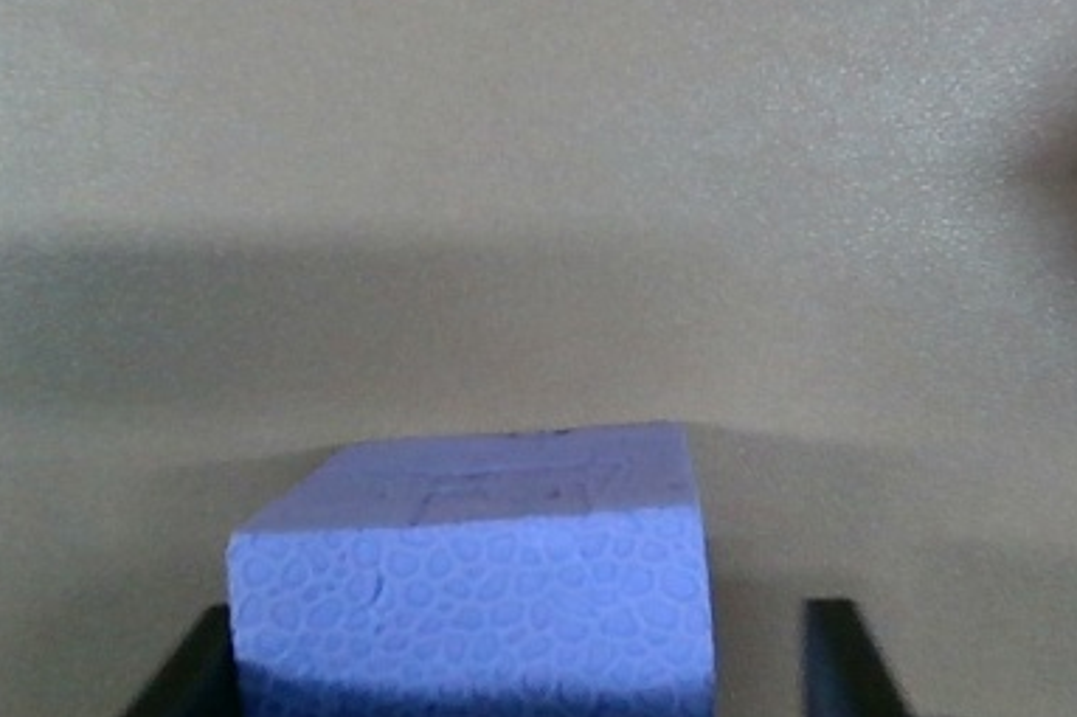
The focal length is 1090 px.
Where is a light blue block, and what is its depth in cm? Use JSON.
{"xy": [471, 617], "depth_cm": 13.0}
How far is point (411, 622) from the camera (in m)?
0.130
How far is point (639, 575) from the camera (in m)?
0.130
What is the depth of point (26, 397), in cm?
19.1
